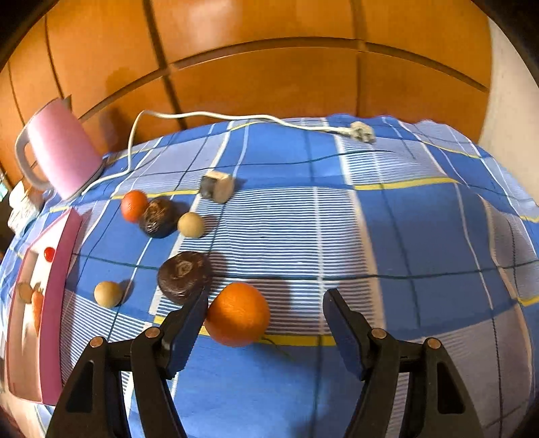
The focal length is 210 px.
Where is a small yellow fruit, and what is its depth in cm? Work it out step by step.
Position in the image: (189, 224)
Opposite edges: (191, 211), (191, 237)
Size in the image = 237 - 211 = 26 px
Actual size: about 2.4 cm
Depth = focal length * actual size / size in the image = 210 * 2.4 / 26 = 19.4 cm
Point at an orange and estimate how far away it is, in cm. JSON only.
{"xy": [238, 314], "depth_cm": 10.5}
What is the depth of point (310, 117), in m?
0.362
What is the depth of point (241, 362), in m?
0.115
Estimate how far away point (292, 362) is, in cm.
11.1
